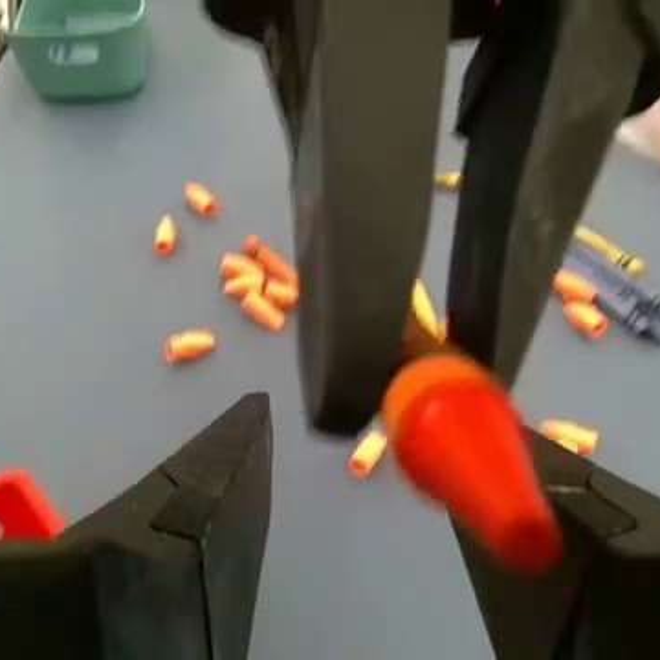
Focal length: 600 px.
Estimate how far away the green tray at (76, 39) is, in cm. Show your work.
Actual size ≈ 9.6 cm
Opposite edges: (11, 50), (147, 50)
Size in pixels = 147 - 11 = 136 px
Distance = focal length × actual size / size in pixels = 600 × 9.6 / 136 = 42.4 cm
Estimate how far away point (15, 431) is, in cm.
28.8
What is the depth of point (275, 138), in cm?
44.0
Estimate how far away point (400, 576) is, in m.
0.25
